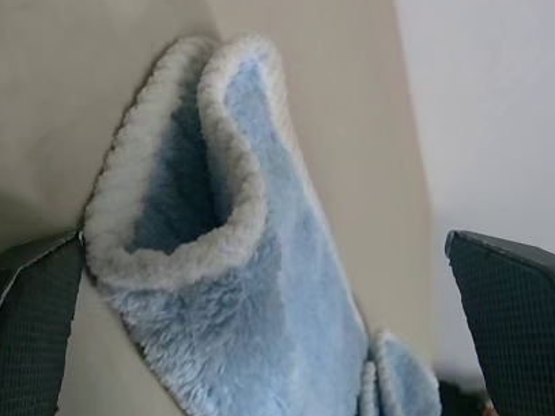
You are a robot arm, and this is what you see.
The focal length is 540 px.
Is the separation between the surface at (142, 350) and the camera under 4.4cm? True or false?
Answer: False.
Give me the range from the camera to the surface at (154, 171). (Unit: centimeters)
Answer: That's 10.8cm.
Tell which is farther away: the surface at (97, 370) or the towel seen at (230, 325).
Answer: The towel seen at (230, 325) is more distant.
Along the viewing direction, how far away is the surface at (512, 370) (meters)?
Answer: 0.085m from the camera.
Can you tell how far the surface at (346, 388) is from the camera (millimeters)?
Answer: Estimated at 227mm.
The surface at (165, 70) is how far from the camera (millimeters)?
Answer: Somewhere near 119mm.
